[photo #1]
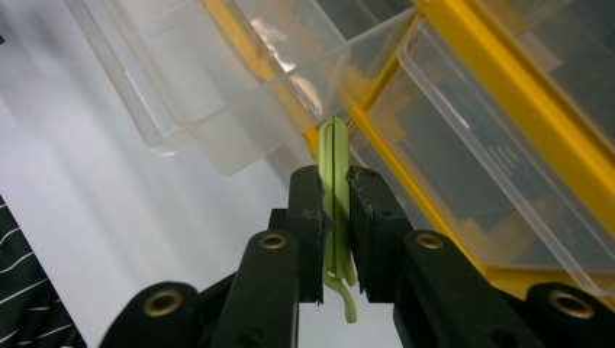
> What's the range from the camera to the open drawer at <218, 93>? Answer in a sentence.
It's about 12.7 inches away.
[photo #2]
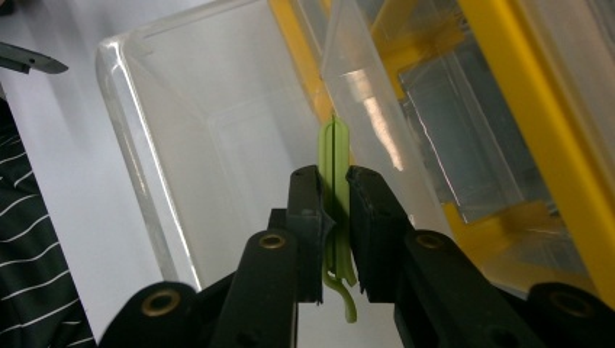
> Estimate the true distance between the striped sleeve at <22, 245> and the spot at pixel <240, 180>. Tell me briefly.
Somewhere around 8.2 inches.
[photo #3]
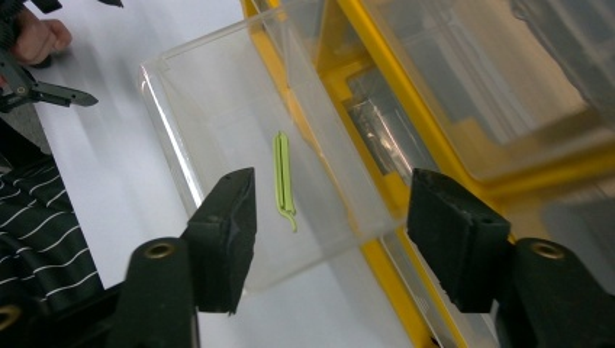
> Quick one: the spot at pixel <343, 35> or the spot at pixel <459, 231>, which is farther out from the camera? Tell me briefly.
The spot at pixel <343, 35>, I'd say.
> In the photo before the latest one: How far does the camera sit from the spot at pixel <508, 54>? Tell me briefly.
About 3.2 inches.
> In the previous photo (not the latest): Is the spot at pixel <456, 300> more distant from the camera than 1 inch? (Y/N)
Y.
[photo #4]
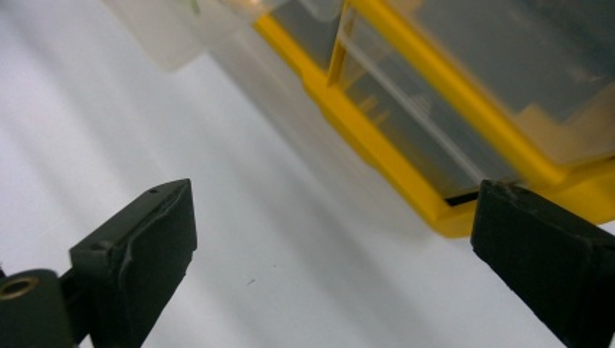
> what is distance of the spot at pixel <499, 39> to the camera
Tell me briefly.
Roughly 4.3 inches from the viewpoint.
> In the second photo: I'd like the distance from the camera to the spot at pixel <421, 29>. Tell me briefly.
Somewhere near 6.4 inches.
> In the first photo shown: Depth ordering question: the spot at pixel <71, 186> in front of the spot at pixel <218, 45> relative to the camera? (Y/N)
Y.
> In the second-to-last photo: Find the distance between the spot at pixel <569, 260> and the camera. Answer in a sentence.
It's roughly 2.5 inches from the lens.
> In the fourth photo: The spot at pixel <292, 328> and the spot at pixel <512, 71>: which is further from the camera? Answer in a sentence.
The spot at pixel <292, 328> is farther.
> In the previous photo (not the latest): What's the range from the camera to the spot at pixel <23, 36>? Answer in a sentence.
The spot at pixel <23, 36> sits about 11.2 inches away.
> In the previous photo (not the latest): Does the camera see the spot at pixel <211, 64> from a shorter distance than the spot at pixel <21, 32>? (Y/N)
Y.
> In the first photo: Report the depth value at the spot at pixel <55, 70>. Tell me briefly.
Estimated at 12.1 inches.
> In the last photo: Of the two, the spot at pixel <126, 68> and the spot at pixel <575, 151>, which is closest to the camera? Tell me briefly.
Should be the spot at pixel <575, 151>.
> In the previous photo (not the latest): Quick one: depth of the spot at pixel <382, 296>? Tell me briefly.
12.4 inches or so.
